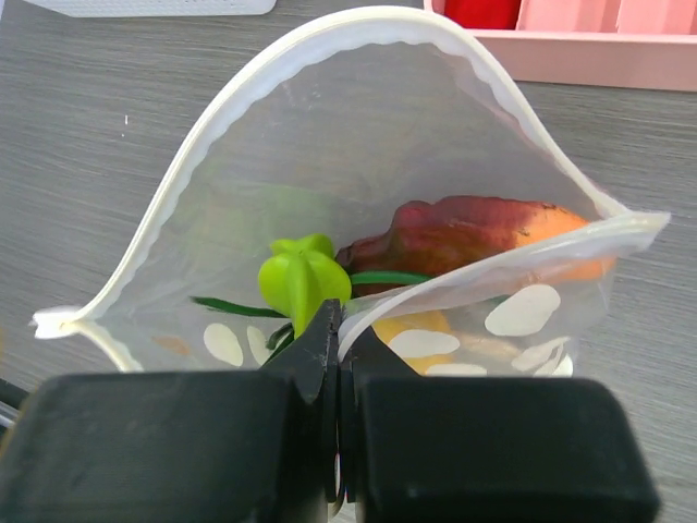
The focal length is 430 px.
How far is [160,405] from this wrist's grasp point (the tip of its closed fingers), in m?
0.117

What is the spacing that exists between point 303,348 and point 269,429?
0.063 metres

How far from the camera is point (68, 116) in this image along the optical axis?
495 mm

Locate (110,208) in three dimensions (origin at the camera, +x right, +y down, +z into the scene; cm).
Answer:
(-26.5, -5.8, 46.9)

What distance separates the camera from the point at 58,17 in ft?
1.665

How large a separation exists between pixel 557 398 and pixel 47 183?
60.7 centimetres

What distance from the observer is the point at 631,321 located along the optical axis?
1.028 ft

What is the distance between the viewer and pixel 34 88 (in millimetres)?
514

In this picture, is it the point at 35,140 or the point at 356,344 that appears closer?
the point at 356,344

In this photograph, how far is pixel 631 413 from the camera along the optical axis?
310mm

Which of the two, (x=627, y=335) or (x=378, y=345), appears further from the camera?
(x=627, y=335)

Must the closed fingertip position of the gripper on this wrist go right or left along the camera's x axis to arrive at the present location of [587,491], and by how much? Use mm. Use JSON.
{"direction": "right", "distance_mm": 19}

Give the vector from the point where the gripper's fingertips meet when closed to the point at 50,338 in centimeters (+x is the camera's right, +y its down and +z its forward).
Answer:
(-34.1, 7.1, 33.6)

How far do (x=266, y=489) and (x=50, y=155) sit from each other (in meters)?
0.600

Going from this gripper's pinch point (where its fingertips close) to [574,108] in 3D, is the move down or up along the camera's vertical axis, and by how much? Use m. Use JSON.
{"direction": "up", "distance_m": 0.138}

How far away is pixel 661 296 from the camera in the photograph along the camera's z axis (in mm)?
308

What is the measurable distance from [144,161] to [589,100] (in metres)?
0.429

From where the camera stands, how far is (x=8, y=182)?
52.0 cm

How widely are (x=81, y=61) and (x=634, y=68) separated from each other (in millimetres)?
557

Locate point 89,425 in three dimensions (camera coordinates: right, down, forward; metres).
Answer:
(-0.020, 0.012, 0.032)

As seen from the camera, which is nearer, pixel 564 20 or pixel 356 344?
pixel 356 344

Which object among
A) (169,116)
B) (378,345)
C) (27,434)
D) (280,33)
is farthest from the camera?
(169,116)

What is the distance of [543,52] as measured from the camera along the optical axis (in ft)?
0.931

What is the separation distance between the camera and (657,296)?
309 millimetres

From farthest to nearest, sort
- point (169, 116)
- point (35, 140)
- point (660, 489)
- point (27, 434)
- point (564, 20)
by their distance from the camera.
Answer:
point (35, 140)
point (169, 116)
point (564, 20)
point (660, 489)
point (27, 434)

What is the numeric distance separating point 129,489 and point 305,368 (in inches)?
2.25

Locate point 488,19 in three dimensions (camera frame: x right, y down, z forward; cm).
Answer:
(10.1, -17.6, 30.7)
